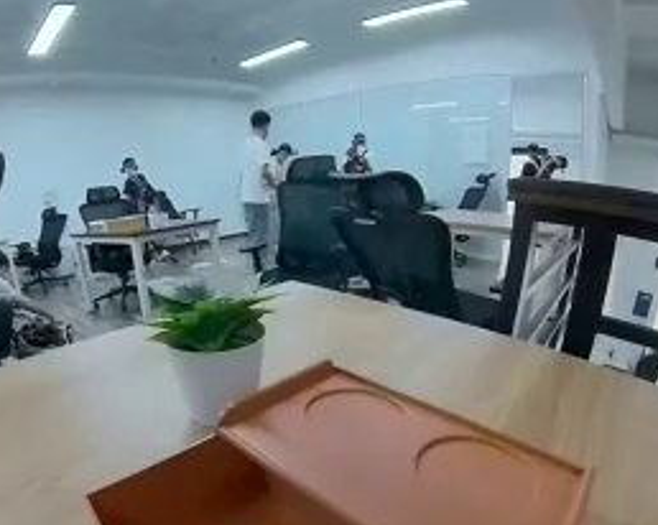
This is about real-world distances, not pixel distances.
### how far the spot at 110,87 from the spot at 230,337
229.0 in

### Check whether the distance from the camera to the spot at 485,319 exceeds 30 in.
yes

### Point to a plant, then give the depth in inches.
212,335, 14.5 in

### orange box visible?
yes

